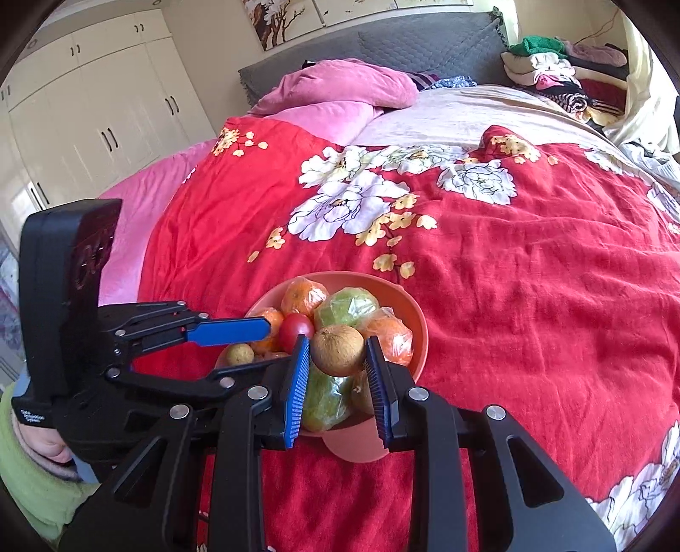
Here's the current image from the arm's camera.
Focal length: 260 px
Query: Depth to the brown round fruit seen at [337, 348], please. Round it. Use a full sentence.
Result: The range from the camera to the brown round fruit seen at [337, 348] is 11 cm.
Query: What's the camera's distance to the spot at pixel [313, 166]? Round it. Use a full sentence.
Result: Looking through the camera, the spot at pixel [313, 166] is about 45 cm away.
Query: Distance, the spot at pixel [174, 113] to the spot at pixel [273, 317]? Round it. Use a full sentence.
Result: The actual distance between the spot at pixel [174, 113] and the spot at pixel [273, 317] is close to 280 cm.
